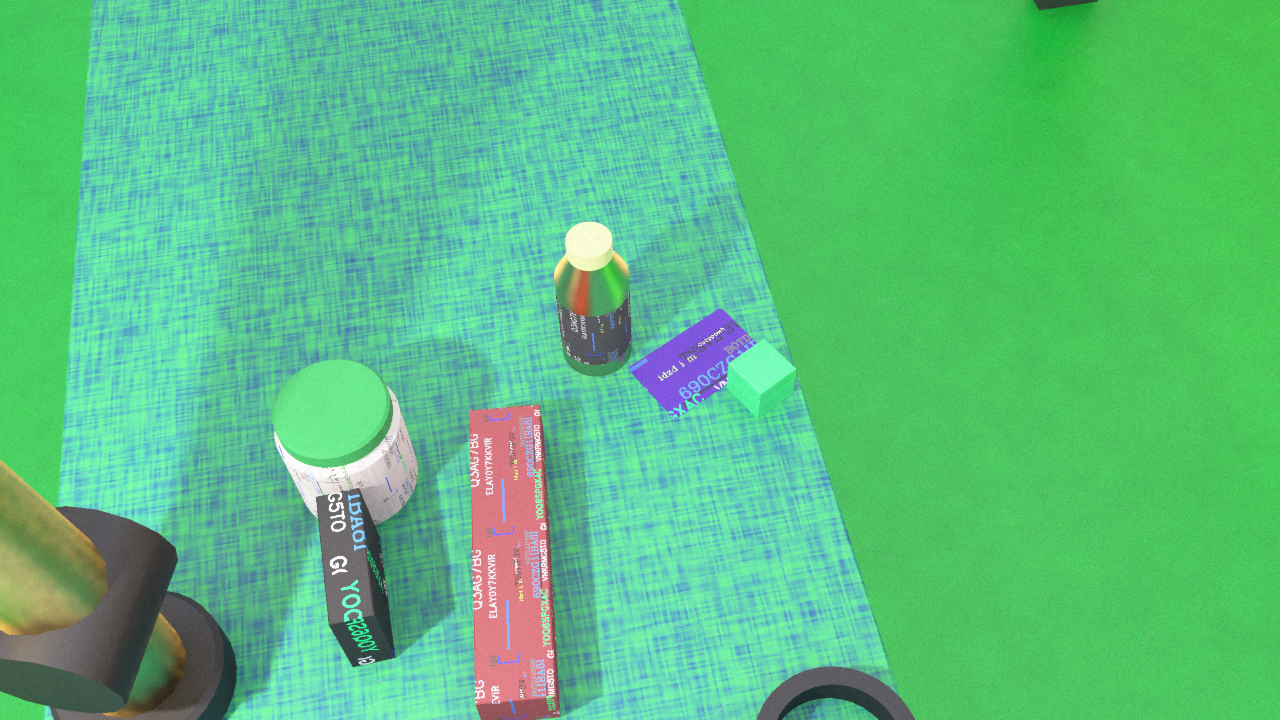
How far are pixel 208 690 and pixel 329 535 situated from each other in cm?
11.2

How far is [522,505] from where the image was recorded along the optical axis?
2.628ft

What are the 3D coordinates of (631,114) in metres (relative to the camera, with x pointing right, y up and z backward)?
(-0.007, 0.201, -1.041)

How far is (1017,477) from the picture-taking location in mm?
1609

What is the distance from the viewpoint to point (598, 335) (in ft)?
2.812

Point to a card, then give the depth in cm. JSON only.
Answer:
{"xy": [692, 363], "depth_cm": 90.3}

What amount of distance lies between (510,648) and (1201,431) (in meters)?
1.203

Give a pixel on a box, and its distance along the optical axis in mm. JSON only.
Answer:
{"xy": [512, 567], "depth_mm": 777}

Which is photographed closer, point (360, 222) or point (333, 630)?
point (333, 630)

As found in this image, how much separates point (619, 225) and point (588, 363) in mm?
140

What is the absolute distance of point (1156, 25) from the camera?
206.6 centimetres

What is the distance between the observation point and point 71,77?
2.039 meters

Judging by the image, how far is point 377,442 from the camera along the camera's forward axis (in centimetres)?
77.2

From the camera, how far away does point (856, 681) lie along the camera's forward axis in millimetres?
748

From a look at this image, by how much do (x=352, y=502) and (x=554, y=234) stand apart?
29.4cm

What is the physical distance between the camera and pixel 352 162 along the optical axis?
1017mm

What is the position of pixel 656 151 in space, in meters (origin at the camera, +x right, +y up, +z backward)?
(0.013, 0.167, -1.018)

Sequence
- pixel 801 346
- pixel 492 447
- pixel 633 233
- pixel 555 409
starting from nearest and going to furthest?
1. pixel 492 447
2. pixel 555 409
3. pixel 633 233
4. pixel 801 346
